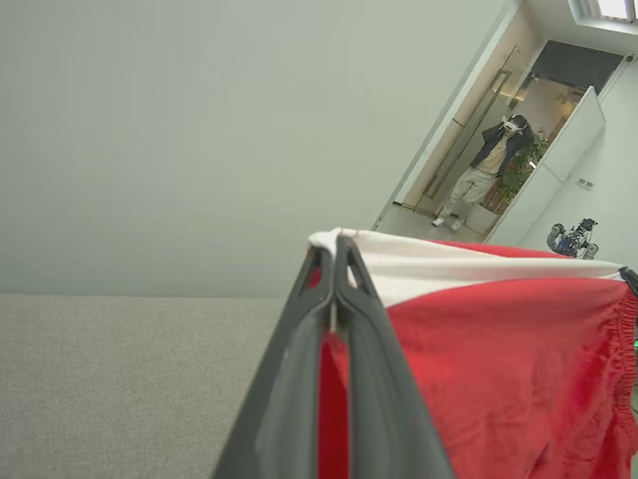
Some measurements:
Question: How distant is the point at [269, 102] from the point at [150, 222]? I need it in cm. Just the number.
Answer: 35.3

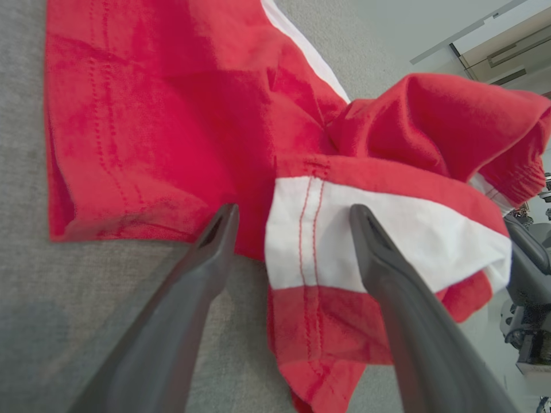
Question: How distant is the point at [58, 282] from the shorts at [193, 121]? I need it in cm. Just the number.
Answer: 6.9

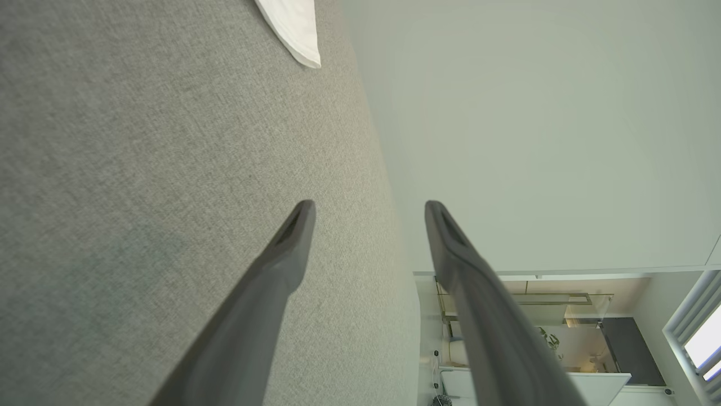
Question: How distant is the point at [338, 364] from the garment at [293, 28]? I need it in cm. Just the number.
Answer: 24.2

